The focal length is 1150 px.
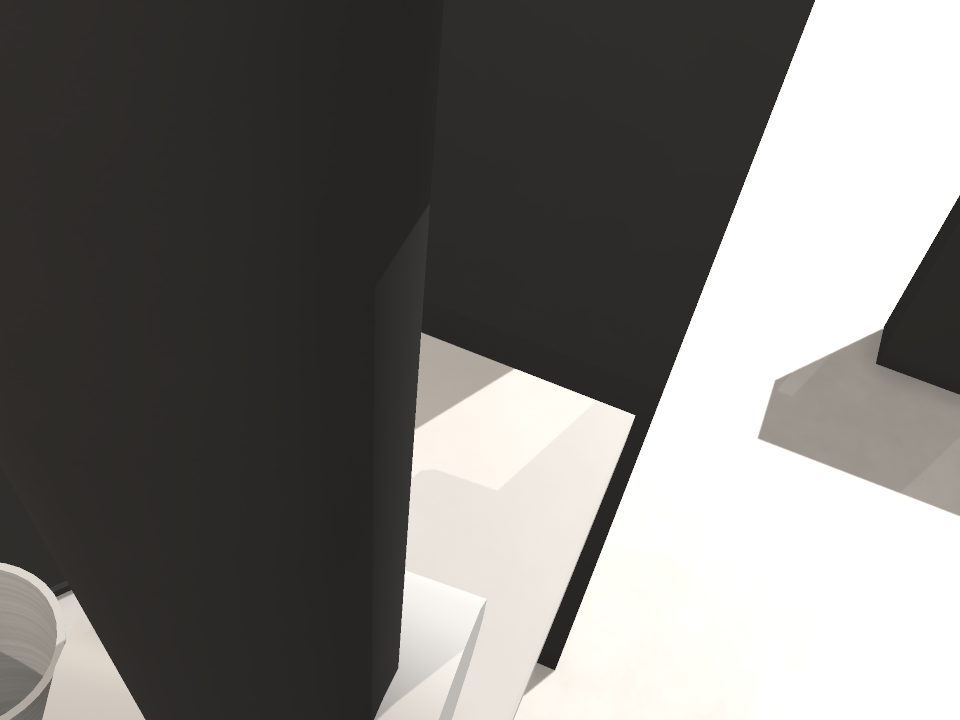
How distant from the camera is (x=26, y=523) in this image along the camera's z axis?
1.864 ft

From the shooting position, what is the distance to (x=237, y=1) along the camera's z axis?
105 mm

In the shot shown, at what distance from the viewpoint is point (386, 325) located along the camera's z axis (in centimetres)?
17.3

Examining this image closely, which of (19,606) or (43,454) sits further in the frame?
(19,606)

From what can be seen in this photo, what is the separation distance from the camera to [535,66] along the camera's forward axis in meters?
0.745

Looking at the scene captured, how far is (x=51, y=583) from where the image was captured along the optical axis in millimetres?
549

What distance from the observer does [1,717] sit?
398 millimetres

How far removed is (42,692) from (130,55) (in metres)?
0.356

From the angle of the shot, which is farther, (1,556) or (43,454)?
(1,556)

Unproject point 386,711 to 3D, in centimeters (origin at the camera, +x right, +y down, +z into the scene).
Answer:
(-2.8, 10.4, 34.0)

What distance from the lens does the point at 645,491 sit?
4.739 ft

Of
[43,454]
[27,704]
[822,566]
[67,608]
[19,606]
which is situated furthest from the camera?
[822,566]

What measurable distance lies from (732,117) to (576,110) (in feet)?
0.337

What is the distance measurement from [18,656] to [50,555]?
3.52 inches

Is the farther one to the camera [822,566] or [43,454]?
[822,566]

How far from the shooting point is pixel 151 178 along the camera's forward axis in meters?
0.119

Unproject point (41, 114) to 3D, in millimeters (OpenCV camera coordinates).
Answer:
(-41, -23, 109)

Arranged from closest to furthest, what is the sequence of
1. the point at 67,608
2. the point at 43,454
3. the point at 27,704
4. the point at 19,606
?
the point at 43,454 → the point at 27,704 → the point at 19,606 → the point at 67,608

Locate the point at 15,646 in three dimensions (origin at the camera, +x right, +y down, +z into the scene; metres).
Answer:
(-0.190, 0.117, 0.470)

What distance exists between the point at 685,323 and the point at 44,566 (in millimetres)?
482

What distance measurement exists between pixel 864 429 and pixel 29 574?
1321 mm

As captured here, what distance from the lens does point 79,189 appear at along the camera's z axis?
118 millimetres

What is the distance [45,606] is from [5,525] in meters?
0.148
